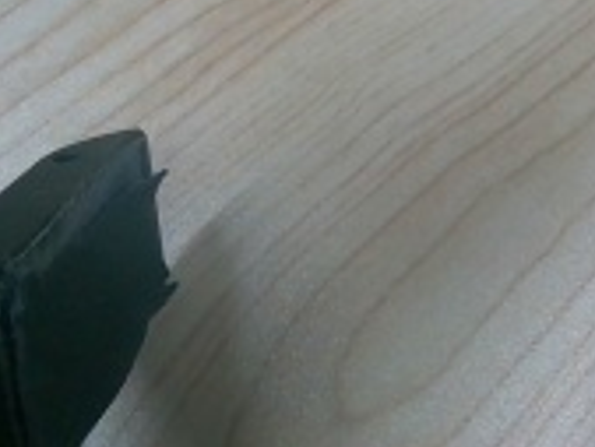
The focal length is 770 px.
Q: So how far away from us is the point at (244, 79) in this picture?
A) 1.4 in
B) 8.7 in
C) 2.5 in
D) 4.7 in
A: D)
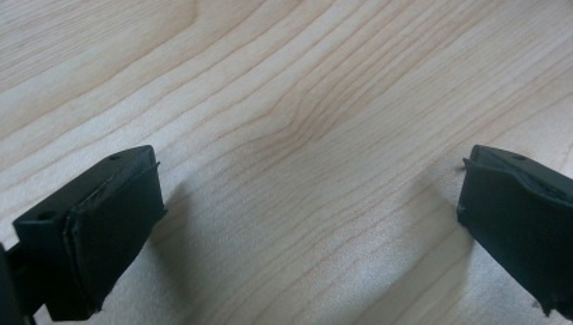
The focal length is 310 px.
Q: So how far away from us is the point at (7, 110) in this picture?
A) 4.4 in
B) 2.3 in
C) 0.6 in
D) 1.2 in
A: A)
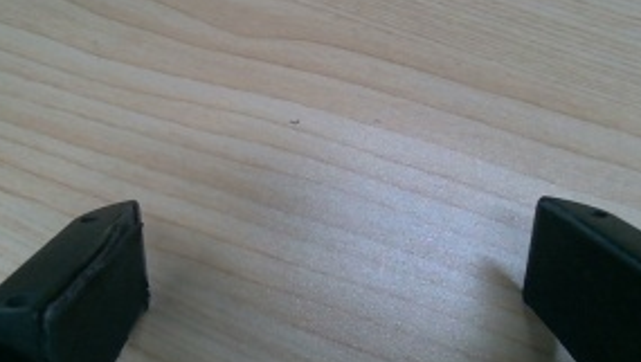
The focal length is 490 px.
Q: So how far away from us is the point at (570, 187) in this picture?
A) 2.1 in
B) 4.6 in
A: B)
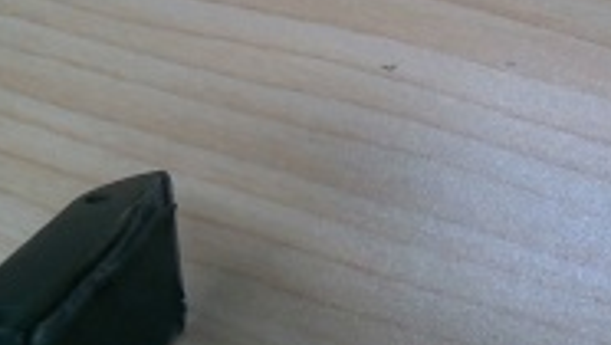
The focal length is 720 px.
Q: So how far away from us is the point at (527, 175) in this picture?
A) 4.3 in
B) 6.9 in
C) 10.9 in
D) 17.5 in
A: A)
